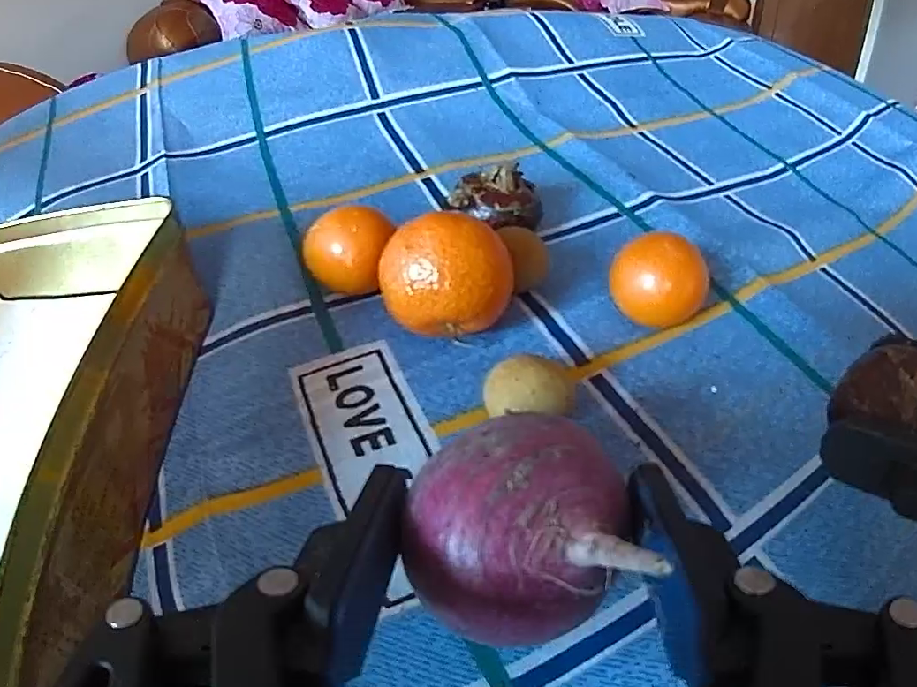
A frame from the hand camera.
Measured across, the small orange located at (444, 268) comes to 4.5 centimetres.
The blue checked cloth is at a depth of 28.5 centimetres.
Of the small orange located at (444, 268) and the gold tray, the camera is closer to the gold tray.
